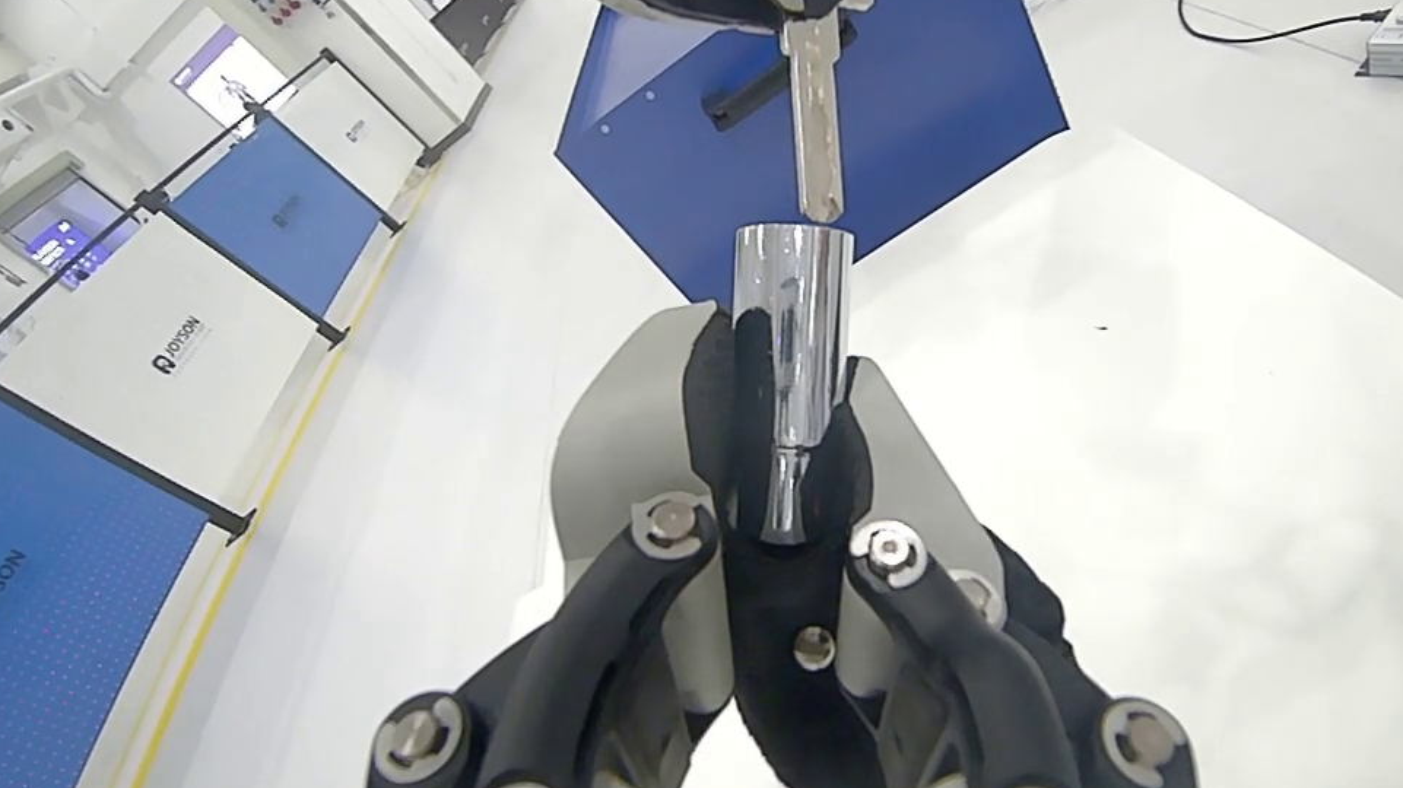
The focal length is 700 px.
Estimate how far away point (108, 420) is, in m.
2.74
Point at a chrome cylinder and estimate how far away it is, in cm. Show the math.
Location: (792, 270)
Edges: (779, 543), (795, 224)
Apparent size = sqrt((795 - 779)**2 + (543 - 224)**2) = 319 px
Actual size ~ 4.9 cm
Depth = focal length * actual size / apparent size = 700 * 4.9 / 319 = 10.8 cm
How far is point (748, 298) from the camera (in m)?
0.11
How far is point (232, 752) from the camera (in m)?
1.90
